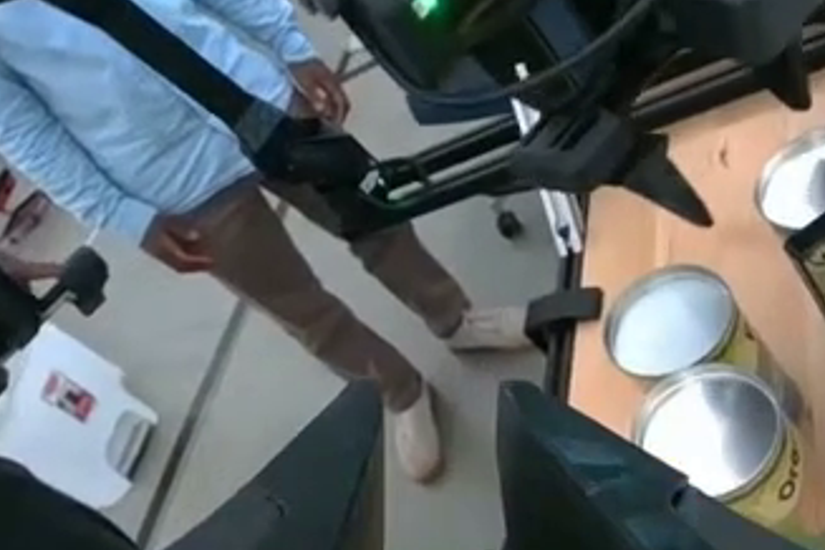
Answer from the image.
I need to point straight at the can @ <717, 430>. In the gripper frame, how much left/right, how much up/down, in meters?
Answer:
Shift 0.141 m to the right and 0.134 m down.
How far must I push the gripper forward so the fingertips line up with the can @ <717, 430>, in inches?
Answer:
About 8.4 in along the axis.
